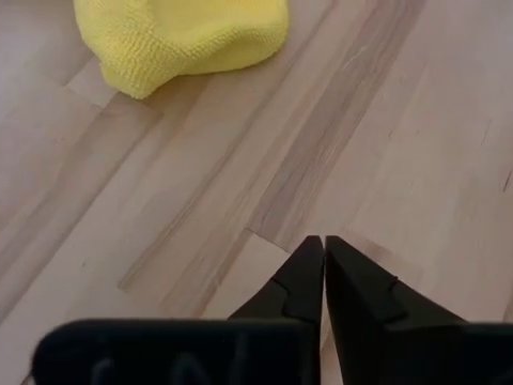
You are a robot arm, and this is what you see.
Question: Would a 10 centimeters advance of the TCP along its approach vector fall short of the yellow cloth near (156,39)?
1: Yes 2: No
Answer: 2

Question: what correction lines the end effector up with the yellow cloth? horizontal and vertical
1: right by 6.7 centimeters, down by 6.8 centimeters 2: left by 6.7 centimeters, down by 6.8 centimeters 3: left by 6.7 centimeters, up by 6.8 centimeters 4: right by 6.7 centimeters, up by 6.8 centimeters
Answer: 3

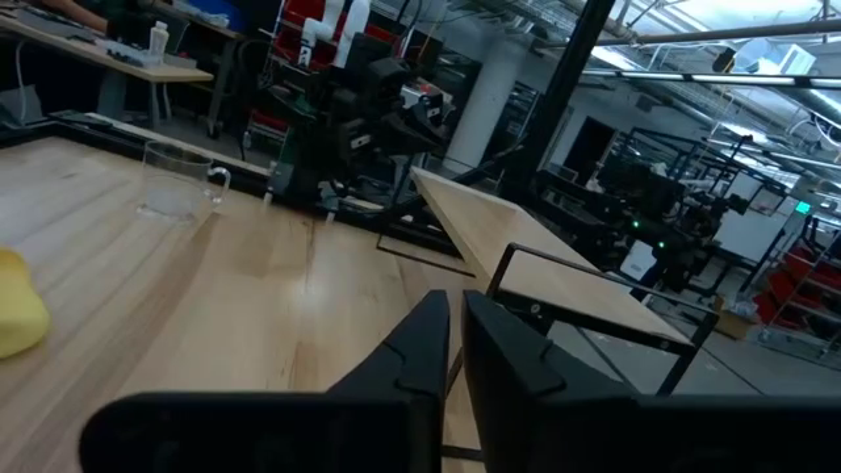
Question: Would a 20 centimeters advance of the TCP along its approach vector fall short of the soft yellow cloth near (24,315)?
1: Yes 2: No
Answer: 2

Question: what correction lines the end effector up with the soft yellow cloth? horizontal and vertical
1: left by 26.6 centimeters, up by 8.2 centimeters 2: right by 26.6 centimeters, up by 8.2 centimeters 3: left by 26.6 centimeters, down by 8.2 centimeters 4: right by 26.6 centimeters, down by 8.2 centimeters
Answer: 3

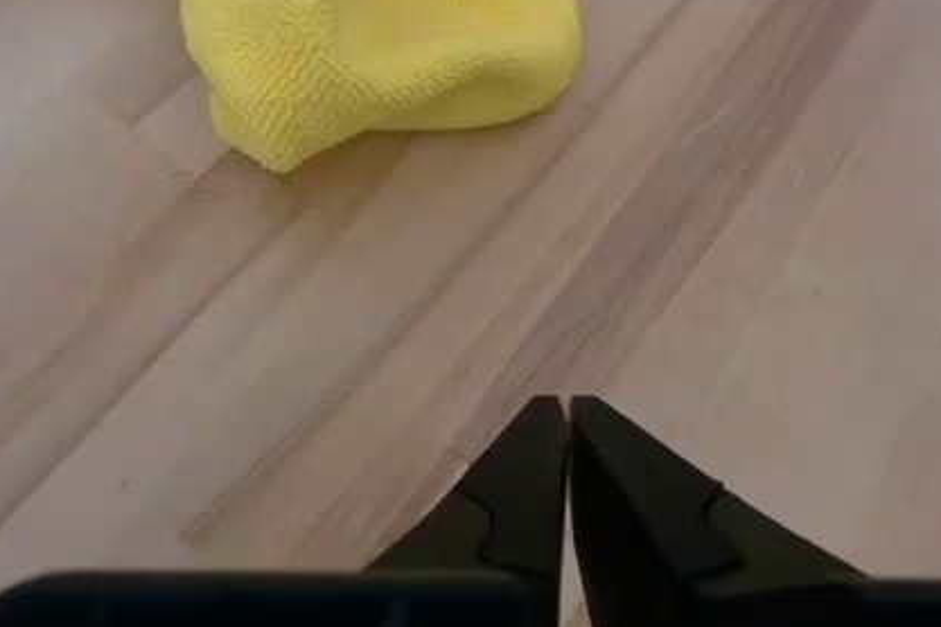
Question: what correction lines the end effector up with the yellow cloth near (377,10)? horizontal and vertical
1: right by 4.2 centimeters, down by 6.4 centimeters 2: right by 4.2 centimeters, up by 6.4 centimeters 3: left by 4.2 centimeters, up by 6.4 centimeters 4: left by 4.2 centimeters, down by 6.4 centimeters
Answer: 3

